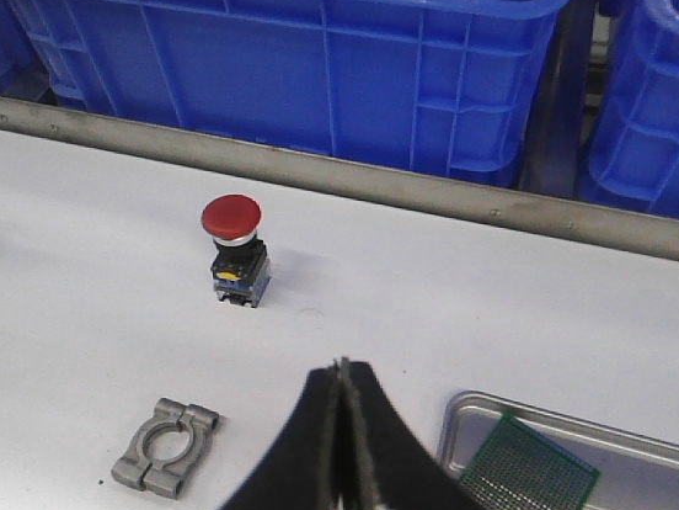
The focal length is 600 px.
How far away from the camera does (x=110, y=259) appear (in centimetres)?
46.6

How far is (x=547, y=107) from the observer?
51.5 cm

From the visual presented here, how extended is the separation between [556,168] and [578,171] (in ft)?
0.058

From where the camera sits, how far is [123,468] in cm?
34.0

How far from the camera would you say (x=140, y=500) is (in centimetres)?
34.0

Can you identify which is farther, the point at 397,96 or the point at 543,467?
the point at 397,96

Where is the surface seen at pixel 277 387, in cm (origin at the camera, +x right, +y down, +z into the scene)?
(-4.0, 8.5, 38.9)

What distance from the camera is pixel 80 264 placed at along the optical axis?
464 millimetres

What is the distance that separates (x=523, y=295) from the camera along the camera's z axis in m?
0.439

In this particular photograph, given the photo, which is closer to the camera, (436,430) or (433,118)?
(436,430)

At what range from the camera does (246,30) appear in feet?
1.389

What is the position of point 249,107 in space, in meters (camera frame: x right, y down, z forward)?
(-0.073, -0.119, 0.487)

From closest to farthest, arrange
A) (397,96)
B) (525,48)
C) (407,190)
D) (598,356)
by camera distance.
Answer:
(525,48)
(598,356)
(397,96)
(407,190)

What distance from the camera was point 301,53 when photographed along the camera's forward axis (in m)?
0.426

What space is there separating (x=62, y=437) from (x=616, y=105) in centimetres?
41.7

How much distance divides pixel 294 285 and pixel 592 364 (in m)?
0.208

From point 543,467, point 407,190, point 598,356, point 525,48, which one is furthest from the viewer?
point 407,190

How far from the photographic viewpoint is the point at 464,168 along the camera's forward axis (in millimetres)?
466

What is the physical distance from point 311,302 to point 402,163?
0.139 metres

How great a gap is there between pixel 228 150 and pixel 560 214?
27.6cm

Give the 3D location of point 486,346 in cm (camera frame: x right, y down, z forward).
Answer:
(9.8, 6.1, 40.9)

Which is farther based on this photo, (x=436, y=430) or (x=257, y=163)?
(x=257, y=163)

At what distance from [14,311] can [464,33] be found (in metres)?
0.361
